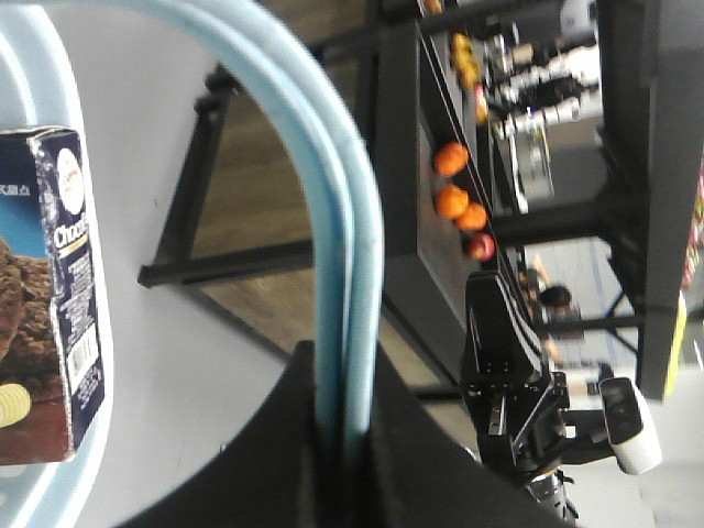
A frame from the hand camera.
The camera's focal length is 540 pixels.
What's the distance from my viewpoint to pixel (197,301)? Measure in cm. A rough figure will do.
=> 147 cm
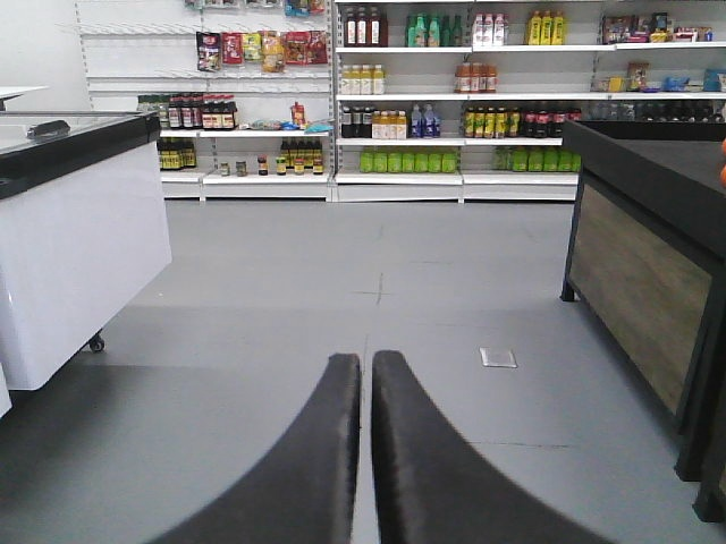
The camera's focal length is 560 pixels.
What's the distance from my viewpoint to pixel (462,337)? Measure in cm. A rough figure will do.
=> 209 cm
